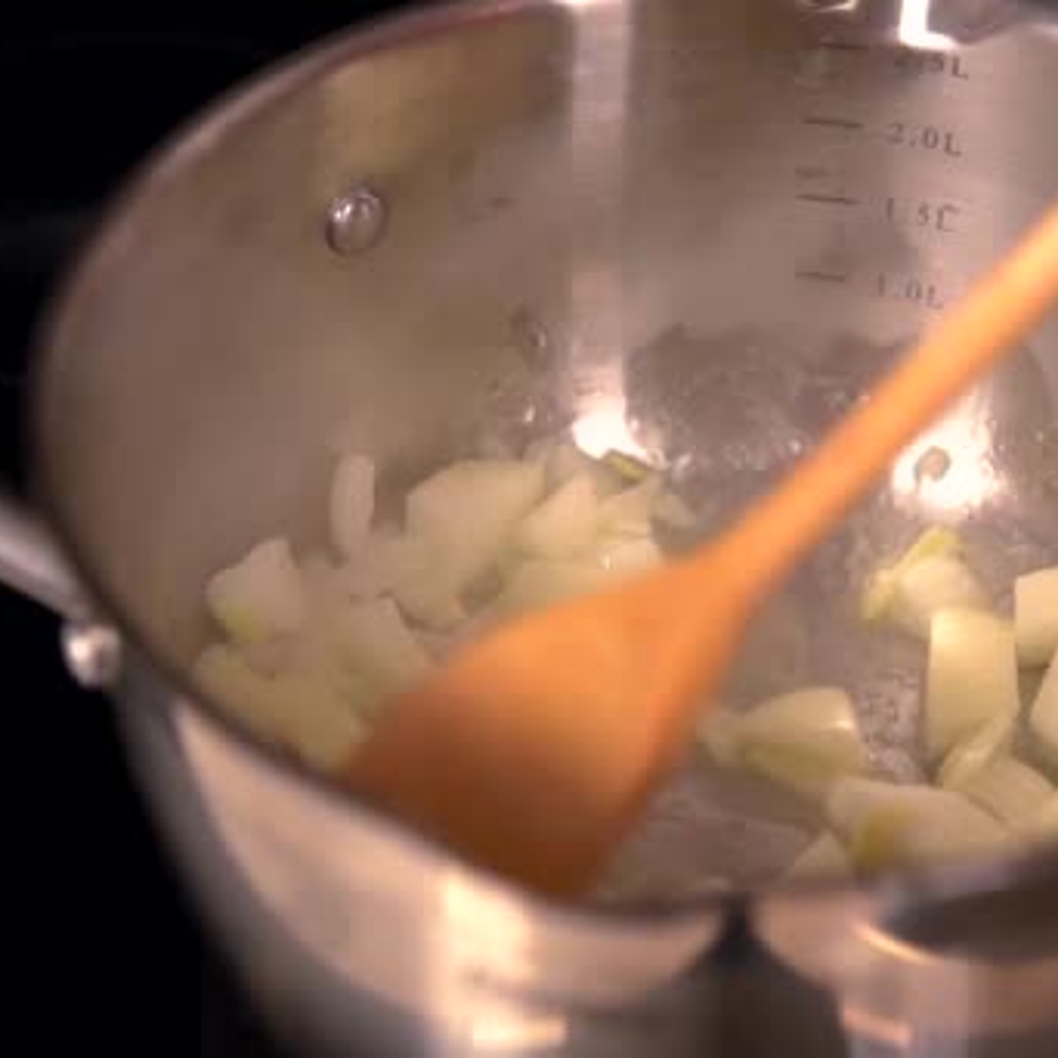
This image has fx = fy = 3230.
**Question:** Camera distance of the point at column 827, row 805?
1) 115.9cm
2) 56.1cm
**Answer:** 2

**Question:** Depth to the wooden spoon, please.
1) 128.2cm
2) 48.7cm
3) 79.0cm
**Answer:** 2

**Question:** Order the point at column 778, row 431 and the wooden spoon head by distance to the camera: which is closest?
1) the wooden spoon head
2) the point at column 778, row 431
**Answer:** 1

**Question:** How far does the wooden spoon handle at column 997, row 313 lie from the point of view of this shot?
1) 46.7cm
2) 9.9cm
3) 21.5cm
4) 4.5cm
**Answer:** 1

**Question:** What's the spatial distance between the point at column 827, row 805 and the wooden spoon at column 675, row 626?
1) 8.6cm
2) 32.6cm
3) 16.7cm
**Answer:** 1

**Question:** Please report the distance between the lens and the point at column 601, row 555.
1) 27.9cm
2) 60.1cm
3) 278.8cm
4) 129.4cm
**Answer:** 2

